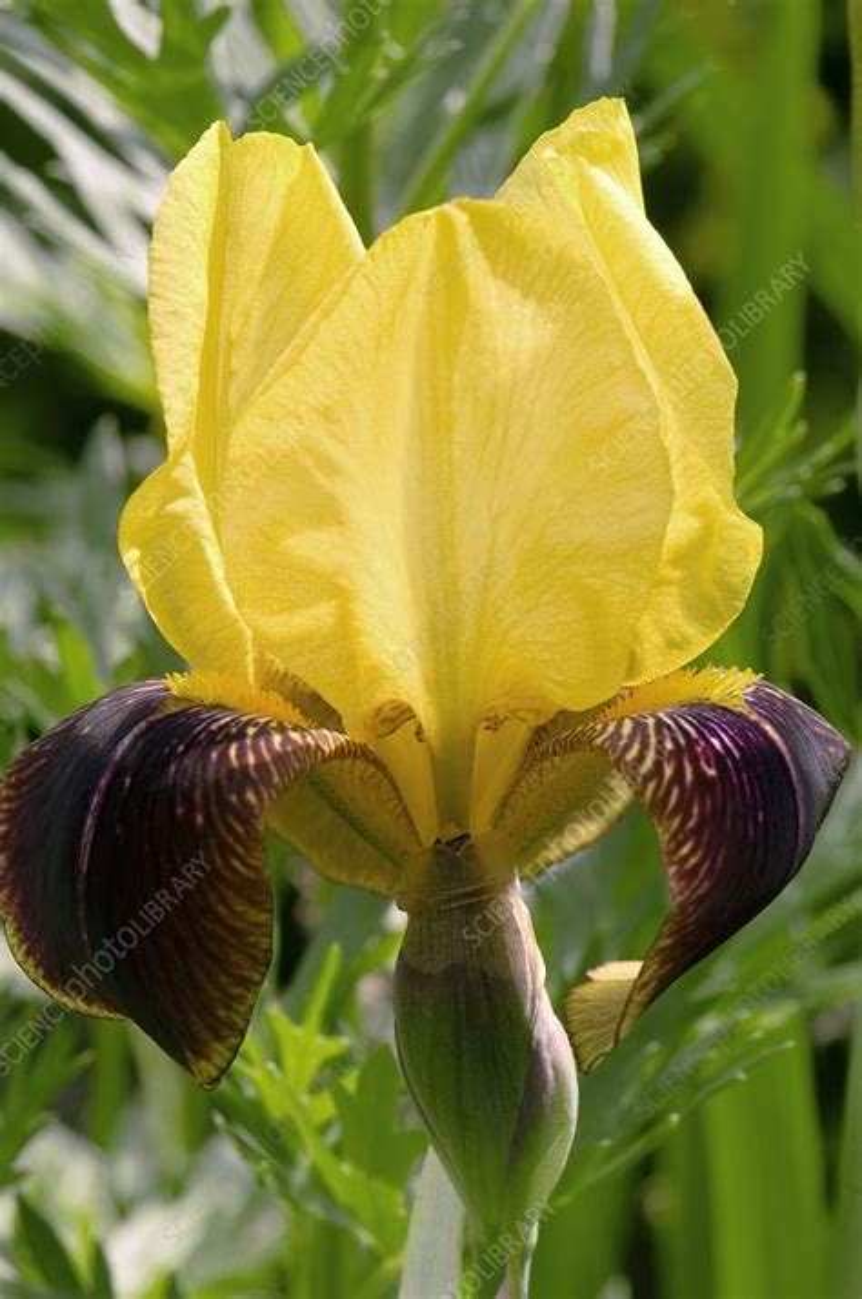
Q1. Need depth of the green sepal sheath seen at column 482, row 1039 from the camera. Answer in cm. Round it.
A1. 33 centimetres or so.

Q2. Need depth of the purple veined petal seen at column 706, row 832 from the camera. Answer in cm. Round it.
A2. 32 centimetres or so.

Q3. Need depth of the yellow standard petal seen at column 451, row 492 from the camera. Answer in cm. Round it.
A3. 34 centimetres or so.

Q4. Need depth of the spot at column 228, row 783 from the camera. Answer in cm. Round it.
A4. 32 centimetres or so.

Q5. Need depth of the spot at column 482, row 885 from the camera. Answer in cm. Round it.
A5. 34 centimetres or so.

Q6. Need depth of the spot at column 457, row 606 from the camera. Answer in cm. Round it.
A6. 34 centimetres or so.

